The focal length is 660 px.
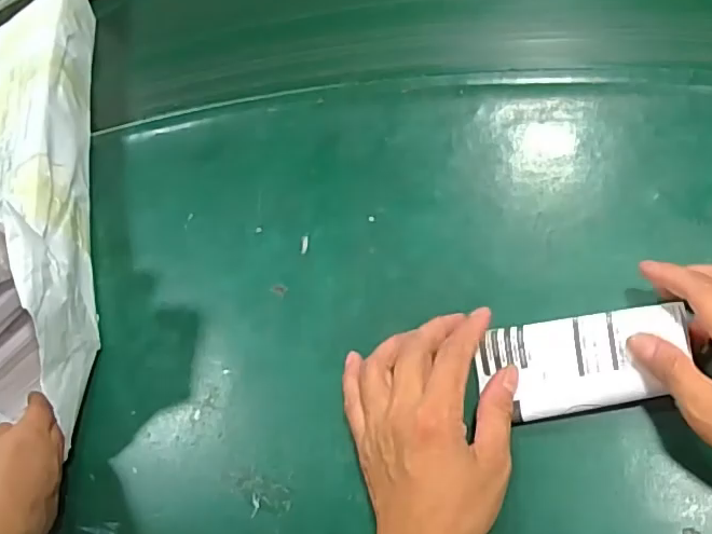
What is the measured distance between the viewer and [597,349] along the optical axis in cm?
33.7

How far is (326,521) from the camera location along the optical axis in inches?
14.64

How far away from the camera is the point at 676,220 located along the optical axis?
382 mm

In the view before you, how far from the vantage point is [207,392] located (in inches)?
17.43

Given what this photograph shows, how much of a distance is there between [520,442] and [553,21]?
34.0 centimetres

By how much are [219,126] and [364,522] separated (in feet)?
1.154

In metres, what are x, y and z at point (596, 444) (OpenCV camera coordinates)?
(0.129, 0.097, 0.334)

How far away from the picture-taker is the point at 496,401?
0.341m

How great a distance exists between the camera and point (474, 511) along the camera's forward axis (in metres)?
0.307

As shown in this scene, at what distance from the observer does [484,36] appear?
1.682 ft

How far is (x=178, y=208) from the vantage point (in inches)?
20.98

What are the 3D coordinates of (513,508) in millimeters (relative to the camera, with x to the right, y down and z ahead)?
(82, 131, 337)

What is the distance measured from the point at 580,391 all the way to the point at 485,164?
181mm

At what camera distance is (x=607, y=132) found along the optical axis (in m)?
0.428

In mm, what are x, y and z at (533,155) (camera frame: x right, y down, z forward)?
(117, -77, 438)
